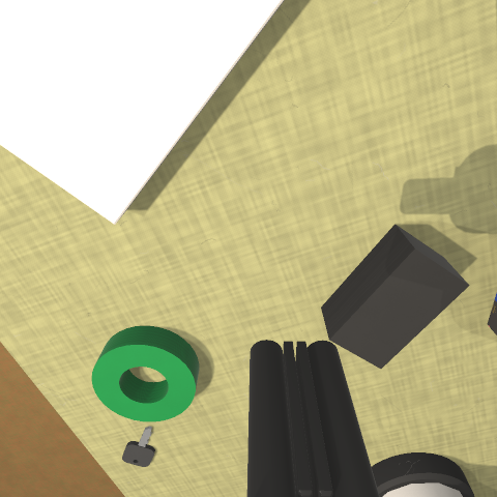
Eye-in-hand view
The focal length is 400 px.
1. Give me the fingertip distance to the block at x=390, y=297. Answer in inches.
My estimate: 5 in.
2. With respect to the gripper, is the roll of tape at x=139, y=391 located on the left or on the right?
Hmm, left.
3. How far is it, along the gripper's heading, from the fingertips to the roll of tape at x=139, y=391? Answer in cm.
Around 13 cm to go.
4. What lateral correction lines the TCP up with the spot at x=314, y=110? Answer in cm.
Should be 2 cm to the right.
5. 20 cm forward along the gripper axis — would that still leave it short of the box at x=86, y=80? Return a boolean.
False
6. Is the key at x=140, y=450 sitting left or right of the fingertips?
Left for the key at x=140, y=450.
